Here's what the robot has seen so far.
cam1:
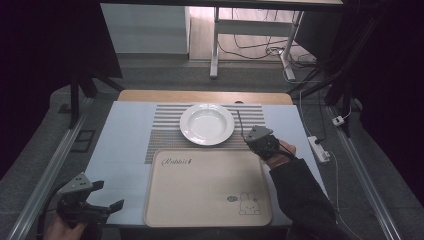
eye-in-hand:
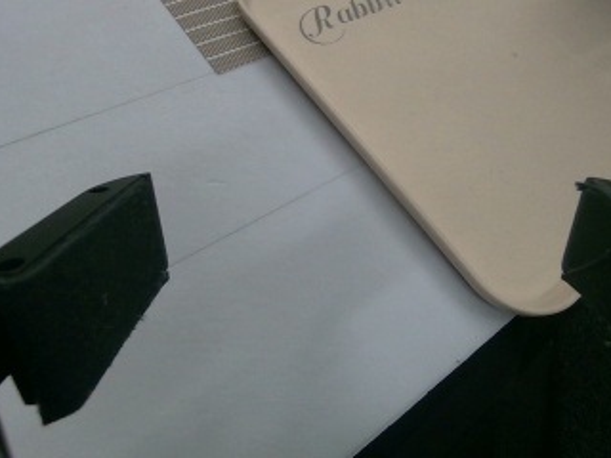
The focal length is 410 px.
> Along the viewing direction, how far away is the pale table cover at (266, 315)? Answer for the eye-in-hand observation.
17.7 centimetres
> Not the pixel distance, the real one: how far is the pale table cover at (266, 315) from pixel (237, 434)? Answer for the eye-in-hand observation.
4.6 centimetres
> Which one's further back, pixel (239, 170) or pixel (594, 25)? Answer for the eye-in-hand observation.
pixel (594, 25)
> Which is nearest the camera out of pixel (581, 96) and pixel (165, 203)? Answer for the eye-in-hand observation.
pixel (165, 203)
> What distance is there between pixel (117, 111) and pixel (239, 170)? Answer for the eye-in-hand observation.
7.0 centimetres
